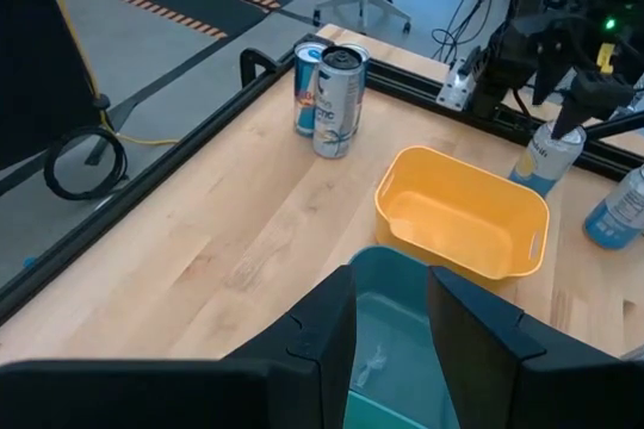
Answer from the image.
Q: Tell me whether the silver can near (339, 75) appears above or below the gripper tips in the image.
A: above
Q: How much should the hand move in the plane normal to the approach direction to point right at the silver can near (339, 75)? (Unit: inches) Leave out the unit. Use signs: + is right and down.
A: (-1.5, -2.3)
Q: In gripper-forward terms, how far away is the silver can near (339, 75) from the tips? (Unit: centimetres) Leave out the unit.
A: 43.7
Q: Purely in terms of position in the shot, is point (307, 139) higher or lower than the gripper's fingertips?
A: higher
